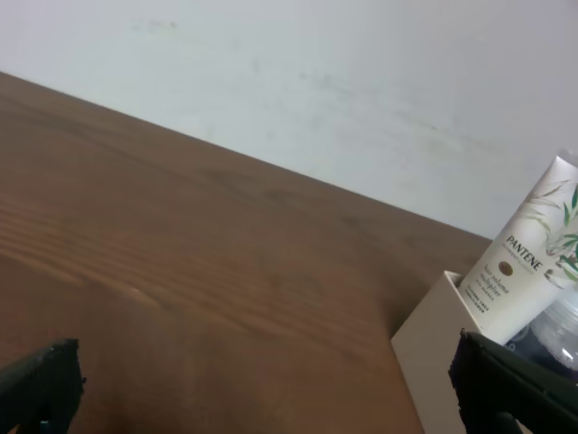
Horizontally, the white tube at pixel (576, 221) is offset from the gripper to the right.
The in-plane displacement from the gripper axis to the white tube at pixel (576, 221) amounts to 20 centimeters right and 4 centimeters down.
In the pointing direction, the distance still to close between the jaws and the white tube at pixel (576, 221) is 15 centimeters.
